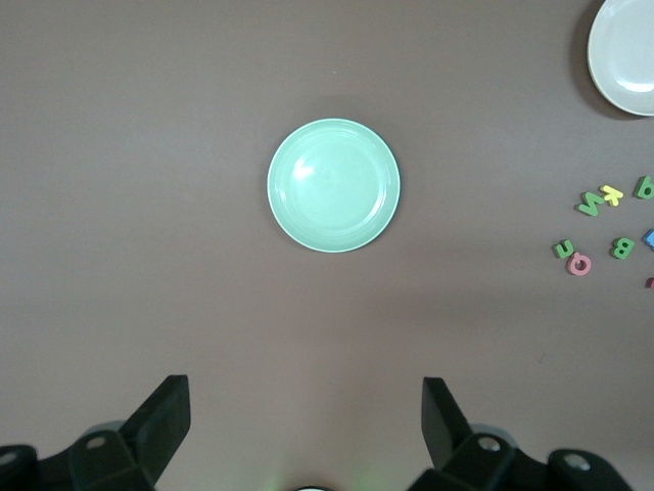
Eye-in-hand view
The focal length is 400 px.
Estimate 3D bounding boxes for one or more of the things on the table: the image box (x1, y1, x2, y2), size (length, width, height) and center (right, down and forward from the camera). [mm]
1. mint green plate: [268, 119, 401, 253], [197, 195, 19], [10, -90, 615] mm

